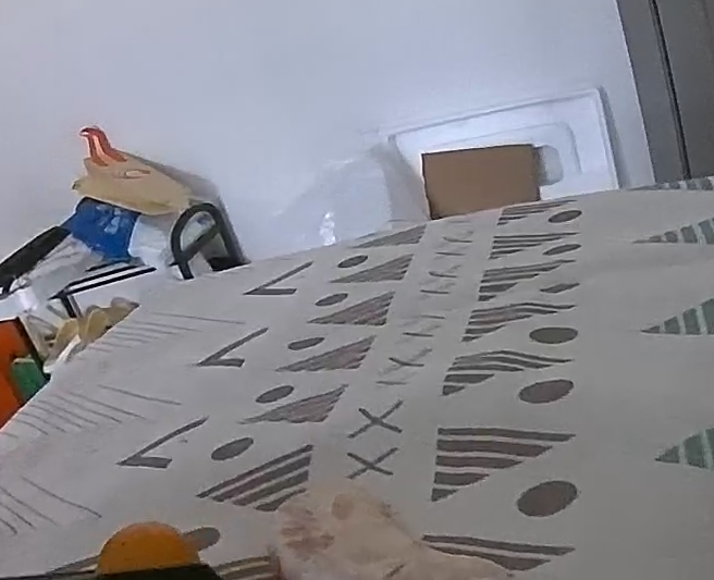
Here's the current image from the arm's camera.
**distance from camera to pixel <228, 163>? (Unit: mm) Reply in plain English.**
Around 1909 millimeters.

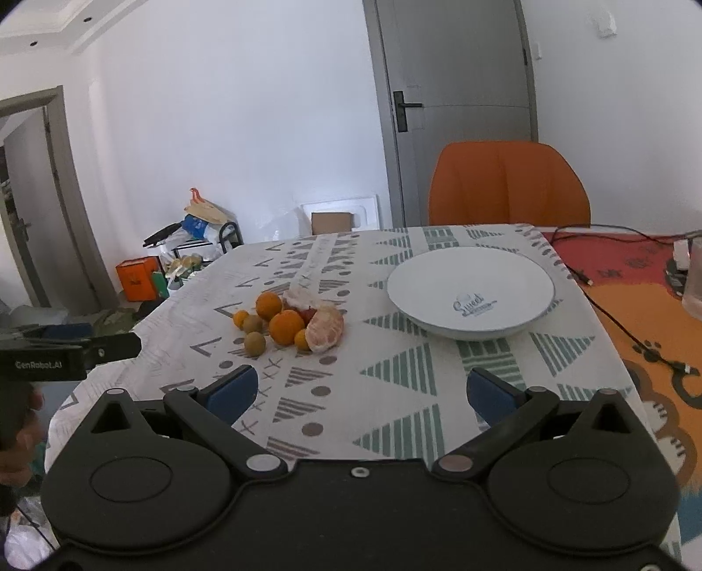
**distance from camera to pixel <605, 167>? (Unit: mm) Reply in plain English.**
Around 900 millimeters.

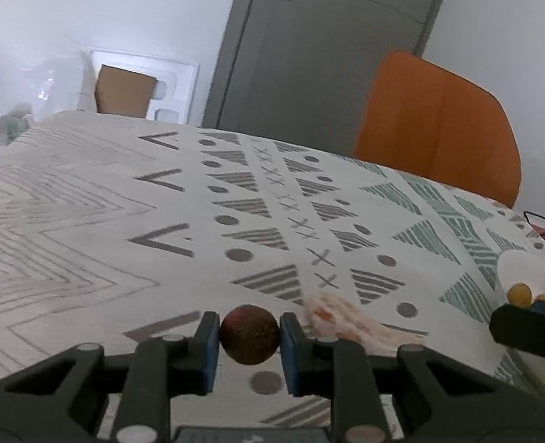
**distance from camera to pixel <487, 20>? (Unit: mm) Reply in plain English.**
Around 1201 millimeters.

